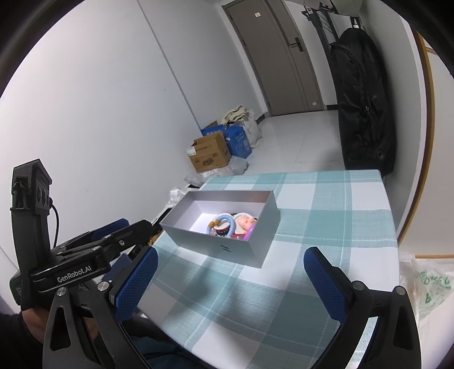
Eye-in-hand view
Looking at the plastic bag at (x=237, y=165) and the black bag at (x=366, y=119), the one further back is the plastic bag.
